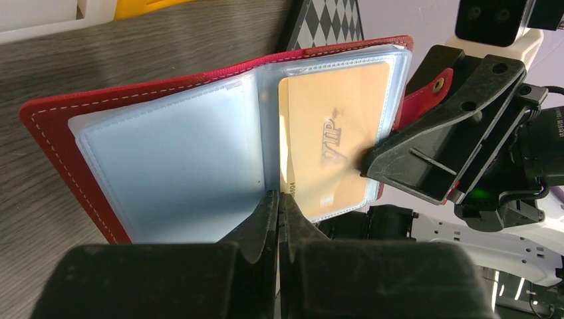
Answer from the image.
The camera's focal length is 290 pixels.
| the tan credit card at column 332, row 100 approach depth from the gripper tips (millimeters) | 19 |
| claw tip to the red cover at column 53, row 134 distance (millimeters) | 95 |
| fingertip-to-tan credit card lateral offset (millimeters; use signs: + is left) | -25 |
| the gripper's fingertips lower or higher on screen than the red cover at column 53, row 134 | lower |
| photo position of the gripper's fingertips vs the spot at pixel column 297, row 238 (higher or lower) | higher |
